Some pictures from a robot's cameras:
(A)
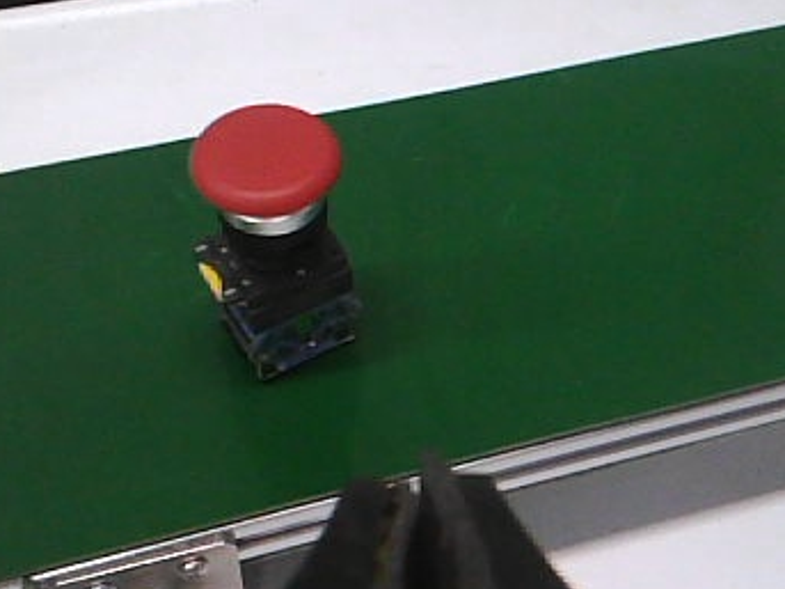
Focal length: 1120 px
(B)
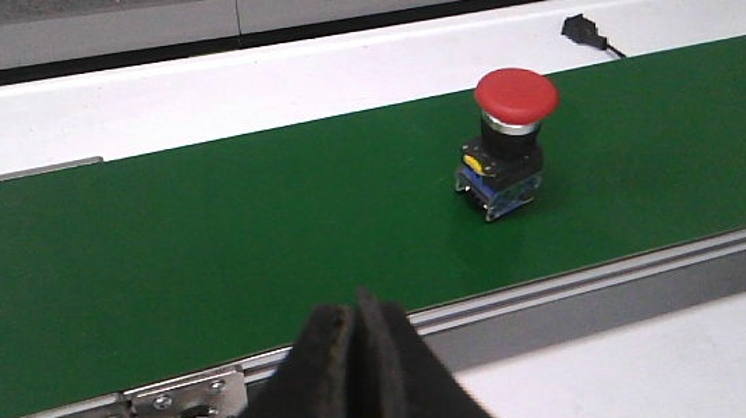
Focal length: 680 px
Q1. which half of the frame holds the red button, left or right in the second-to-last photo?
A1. Left.

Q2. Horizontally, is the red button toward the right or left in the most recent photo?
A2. Right.

